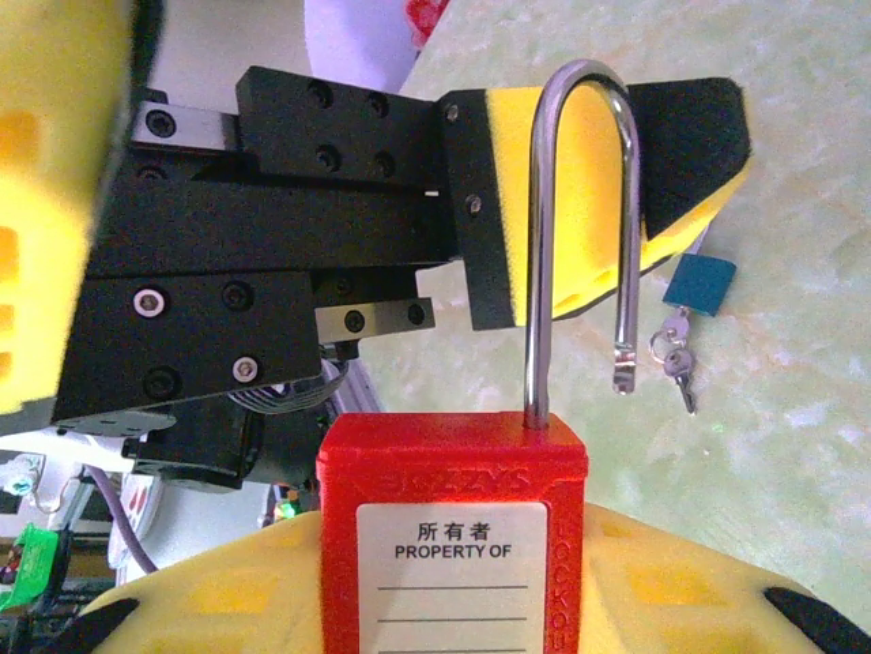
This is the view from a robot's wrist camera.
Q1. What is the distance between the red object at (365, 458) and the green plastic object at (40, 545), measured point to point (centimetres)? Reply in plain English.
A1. Approximately 257.9 centimetres.

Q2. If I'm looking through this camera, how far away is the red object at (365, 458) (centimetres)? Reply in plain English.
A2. It's about 7.2 centimetres away.

